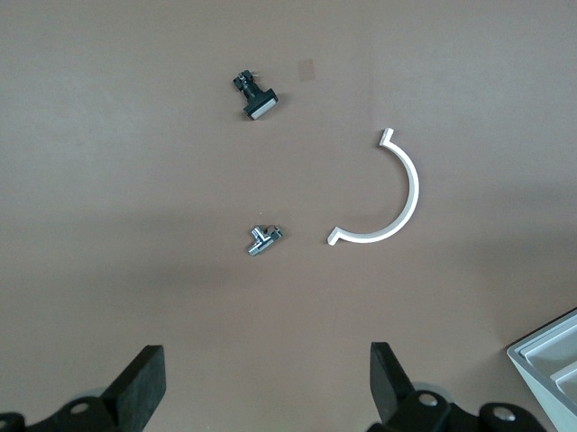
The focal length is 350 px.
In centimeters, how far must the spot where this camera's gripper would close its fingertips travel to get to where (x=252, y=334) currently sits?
45.2

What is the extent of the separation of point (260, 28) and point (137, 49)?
0.181 m

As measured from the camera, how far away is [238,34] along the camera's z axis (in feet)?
1.636

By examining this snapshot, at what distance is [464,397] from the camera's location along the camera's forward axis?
0.610 metres

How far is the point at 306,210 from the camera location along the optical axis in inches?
21.59

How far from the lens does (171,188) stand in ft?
1.789

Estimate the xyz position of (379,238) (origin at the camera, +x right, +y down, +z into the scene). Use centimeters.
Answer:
(13.6, 2.8, 54.1)

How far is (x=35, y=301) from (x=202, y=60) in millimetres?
485

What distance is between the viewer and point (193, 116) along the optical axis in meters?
0.523

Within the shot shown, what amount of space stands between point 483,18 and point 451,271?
0.377m

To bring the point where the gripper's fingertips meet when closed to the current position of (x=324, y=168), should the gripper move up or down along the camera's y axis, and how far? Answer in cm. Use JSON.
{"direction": "up", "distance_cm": 14.1}

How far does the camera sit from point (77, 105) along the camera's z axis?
0.522 m

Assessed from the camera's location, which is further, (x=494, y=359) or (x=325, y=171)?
(x=494, y=359)

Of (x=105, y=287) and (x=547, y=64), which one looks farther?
(x=105, y=287)

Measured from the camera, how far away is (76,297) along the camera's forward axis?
584mm

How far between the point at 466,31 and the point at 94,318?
73.8 cm

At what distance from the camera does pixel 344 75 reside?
508mm

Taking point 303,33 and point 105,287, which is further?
point 105,287

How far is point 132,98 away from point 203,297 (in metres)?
0.330

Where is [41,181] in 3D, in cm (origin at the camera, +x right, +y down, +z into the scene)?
(-39.4, -6.1, 54.5)

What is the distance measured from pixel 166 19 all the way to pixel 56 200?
0.327m

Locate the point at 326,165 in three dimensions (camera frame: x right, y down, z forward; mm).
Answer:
(54, -84, 534)

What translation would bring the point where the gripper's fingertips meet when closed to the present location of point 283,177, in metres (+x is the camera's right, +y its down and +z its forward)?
(-0.002, -0.127, 0.375)

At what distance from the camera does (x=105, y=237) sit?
1.845 feet

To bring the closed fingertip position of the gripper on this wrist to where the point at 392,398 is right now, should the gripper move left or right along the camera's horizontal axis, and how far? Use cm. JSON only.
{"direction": "right", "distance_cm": 4.4}
